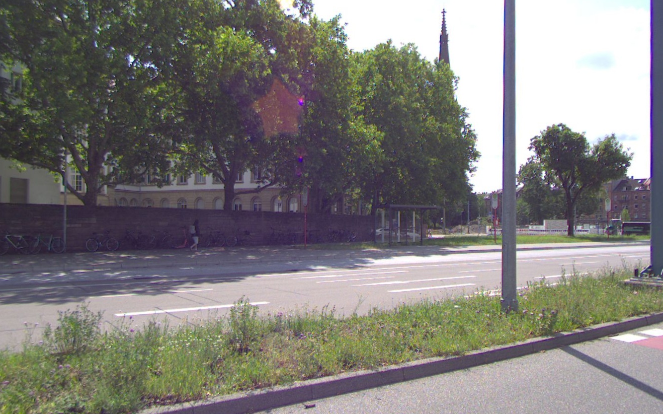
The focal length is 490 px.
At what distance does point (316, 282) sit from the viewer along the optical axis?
43.2 ft

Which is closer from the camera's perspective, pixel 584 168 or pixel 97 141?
pixel 97 141

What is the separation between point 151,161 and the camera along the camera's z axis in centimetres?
2704

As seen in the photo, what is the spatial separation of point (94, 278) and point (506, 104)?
1260 centimetres

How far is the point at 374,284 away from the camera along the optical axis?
12.5 m

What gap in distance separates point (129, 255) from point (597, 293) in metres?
17.5

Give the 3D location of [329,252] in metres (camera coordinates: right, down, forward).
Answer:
(-0.16, 2.15, 23.98)

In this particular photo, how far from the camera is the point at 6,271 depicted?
1569 centimetres

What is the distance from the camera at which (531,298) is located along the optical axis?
8.59 metres

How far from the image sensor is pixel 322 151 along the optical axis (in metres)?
28.5

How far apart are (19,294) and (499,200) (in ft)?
33.7

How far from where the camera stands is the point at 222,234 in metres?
29.9

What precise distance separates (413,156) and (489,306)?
33587 millimetres

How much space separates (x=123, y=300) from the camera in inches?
375

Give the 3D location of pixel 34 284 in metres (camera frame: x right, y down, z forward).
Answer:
(-8.00, 2.01, 12.64)

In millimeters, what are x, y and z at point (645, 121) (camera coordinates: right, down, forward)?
(6545, -1717, 10729)

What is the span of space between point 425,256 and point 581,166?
31988mm

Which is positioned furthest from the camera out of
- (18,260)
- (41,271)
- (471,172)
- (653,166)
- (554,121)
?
(471,172)

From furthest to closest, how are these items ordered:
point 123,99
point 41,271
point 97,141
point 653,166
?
point 97,141 > point 123,99 > point 41,271 > point 653,166

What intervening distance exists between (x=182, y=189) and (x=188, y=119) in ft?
149

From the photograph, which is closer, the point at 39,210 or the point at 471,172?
the point at 39,210

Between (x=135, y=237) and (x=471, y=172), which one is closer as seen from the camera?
(x=135, y=237)

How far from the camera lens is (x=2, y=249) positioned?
20.3 meters
